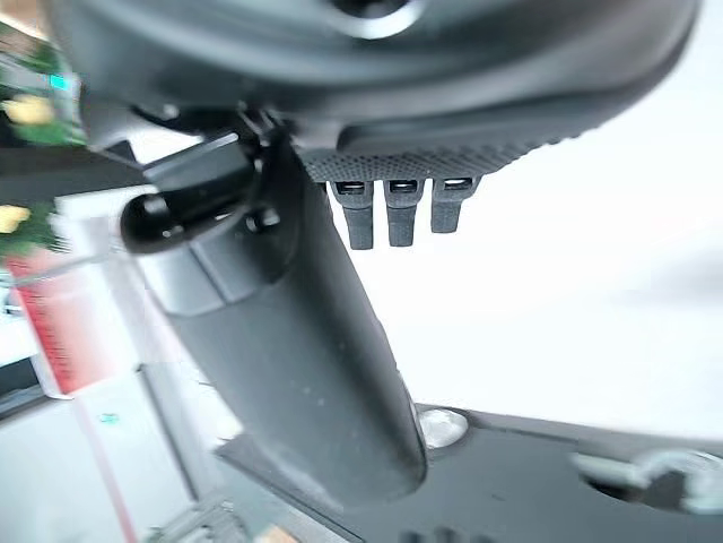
How far does the camera sit from the point at [264, 389], in centimetres?
Answer:
Estimated at 6.1 centimeters.
Less than 73 centimeters from the camera: is that where the point at [134, 177] is? Yes or no?
Answer:
yes
How much is the distance from the point at [445, 88] to the point at [134, 177], in centimetres?
Answer:
The distance is about 32.9 centimeters.
Please give distance of the point at [264, 389] from the point at [254, 401]. Give it in centimetres.
Answer:
Somewhere around 0.4 centimeters.
